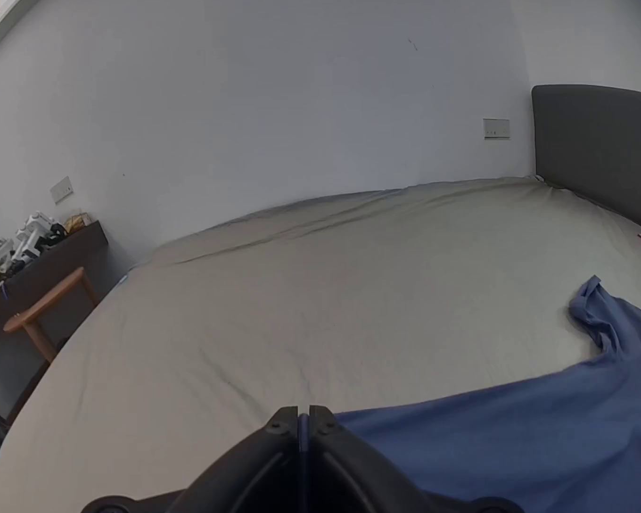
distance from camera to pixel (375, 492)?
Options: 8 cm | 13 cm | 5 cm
5 cm
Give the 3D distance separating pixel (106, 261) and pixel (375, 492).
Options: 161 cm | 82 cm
161 cm
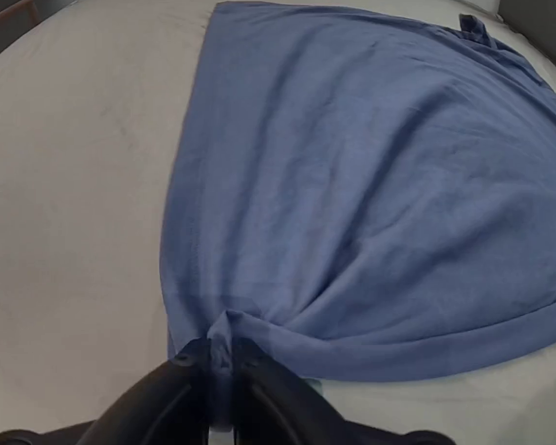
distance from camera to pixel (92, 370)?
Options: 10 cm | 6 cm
10 cm
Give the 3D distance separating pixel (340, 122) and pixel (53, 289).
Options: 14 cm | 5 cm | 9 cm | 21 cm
21 cm
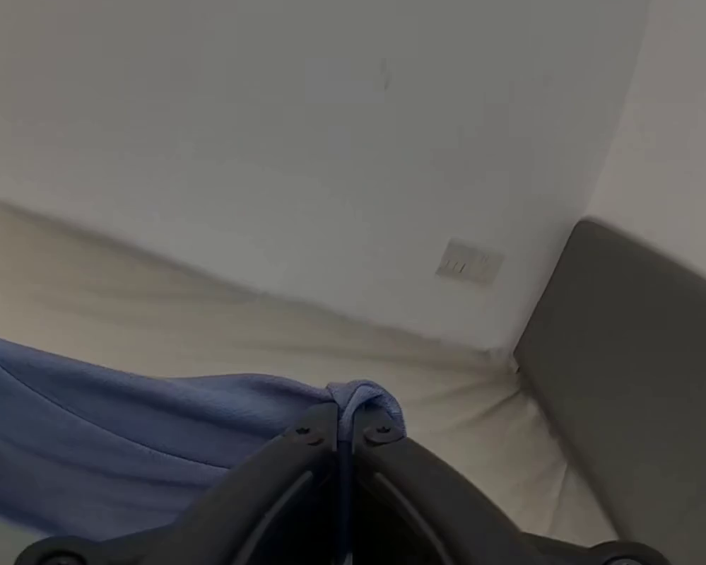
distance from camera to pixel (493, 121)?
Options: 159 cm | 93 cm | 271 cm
93 cm
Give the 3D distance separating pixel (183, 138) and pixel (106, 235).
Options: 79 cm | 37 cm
37 cm
